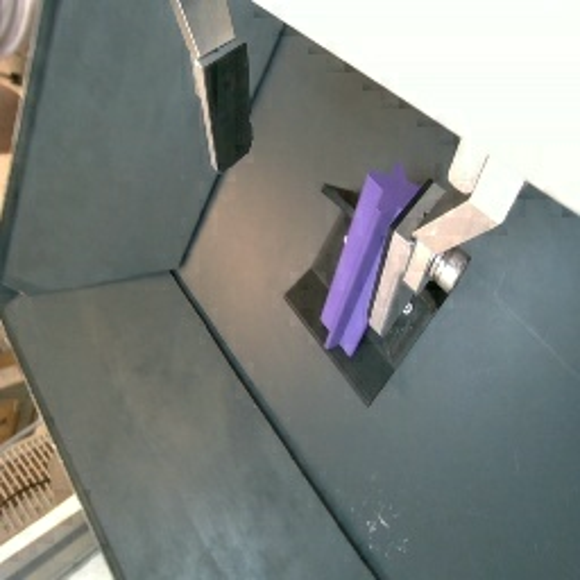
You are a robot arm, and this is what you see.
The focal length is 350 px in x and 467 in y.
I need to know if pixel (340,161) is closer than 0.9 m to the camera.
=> Yes
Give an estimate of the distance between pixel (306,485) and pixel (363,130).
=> Approx. 0.302 m
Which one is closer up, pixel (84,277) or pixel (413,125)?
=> Pixel (413,125)
